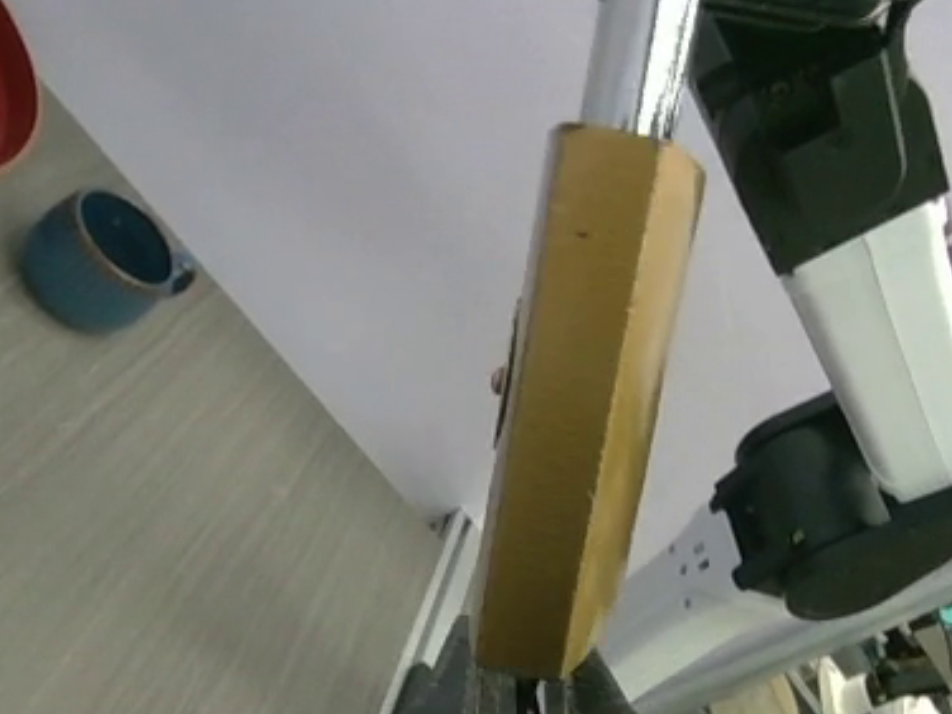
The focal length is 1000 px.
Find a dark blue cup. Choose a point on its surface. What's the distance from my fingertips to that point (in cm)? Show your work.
Where the fingertips would meet: at (526, 631), depth ~ 14.9 cm
Dark blue cup: at (100, 262), depth ~ 61.1 cm
Forward = object depth - fingertip depth = 61.1 - 14.9 = 46.2 cm
Right of the fingertips ~ -27.4 cm
Down from the fingertips ~ -17.1 cm
Distance = sqrt(forward**2 + right**2 + down**2) = sqrt(46.2**2 + (-27.4)**2 + (-17.1)**2) = 56.4 cm
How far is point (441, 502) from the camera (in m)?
0.962
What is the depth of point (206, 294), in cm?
79.0
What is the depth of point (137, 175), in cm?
82.0
